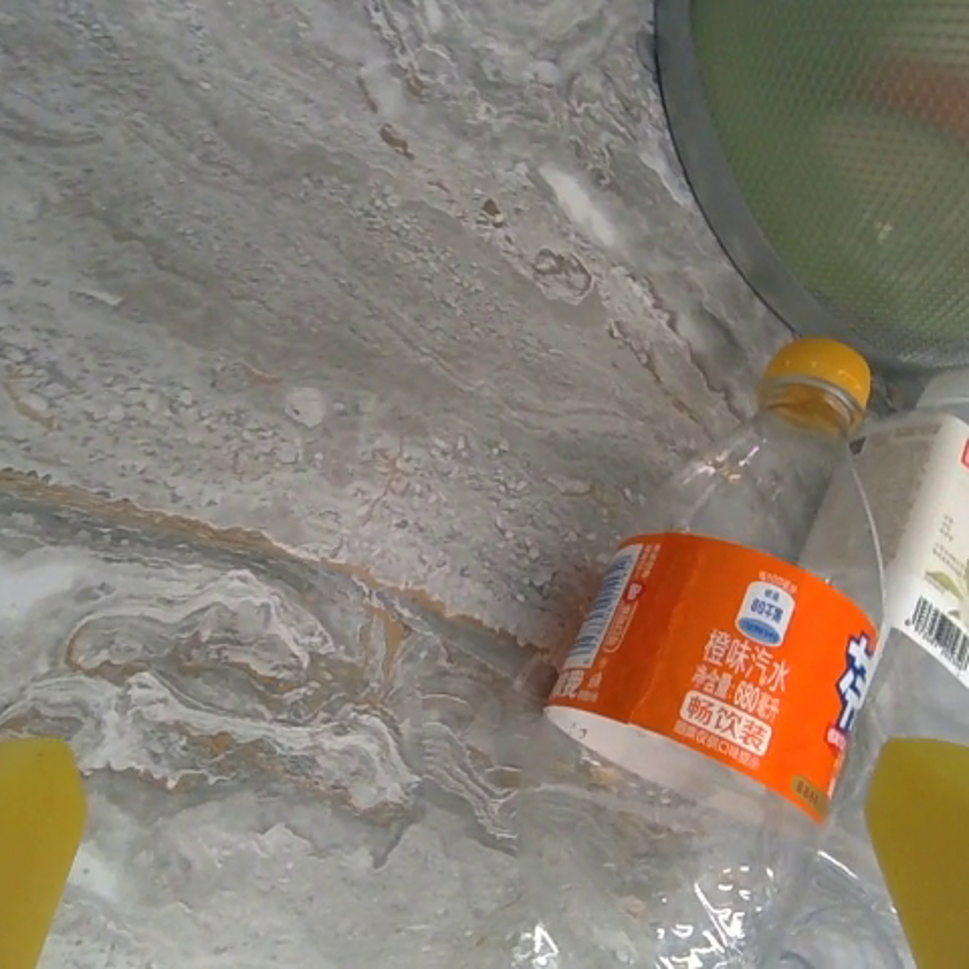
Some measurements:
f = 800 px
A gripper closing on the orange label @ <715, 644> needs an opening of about 64 mm.
